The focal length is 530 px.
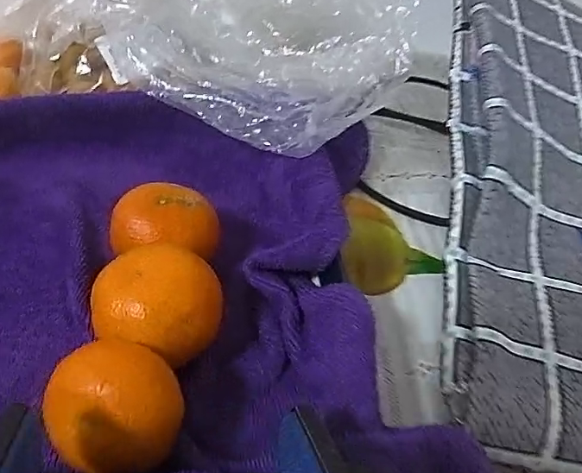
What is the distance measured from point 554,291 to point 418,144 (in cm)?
13.2

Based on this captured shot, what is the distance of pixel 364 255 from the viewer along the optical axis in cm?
23.7

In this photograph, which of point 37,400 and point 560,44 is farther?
point 560,44

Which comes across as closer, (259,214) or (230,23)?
(259,214)

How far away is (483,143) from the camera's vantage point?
241 mm

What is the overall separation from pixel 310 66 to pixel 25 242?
0.516ft

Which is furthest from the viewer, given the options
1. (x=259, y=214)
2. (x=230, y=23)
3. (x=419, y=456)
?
(x=230, y=23)

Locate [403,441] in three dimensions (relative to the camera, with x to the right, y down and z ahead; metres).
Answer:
(0.030, 0.049, 0.123)

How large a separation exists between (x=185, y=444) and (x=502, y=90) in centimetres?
22.0

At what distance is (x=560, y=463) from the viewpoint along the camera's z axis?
14.6 centimetres

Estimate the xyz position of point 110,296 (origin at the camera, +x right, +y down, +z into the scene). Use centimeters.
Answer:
(-5.5, 1.8, 15.7)

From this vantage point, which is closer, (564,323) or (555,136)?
(564,323)

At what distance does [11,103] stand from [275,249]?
0.552ft

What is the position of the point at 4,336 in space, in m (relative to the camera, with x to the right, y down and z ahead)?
(-0.104, 0.036, 0.172)

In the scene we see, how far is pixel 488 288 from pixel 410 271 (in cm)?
4.5

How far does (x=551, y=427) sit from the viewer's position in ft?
0.494

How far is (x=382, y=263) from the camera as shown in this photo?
234 mm

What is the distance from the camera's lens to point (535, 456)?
14.8cm

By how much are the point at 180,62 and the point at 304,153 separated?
89mm

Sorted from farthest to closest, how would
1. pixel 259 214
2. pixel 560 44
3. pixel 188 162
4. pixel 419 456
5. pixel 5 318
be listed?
pixel 560 44
pixel 188 162
pixel 259 214
pixel 5 318
pixel 419 456

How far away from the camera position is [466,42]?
296 mm

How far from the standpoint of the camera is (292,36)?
26.1 centimetres

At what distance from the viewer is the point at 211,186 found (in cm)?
23.8
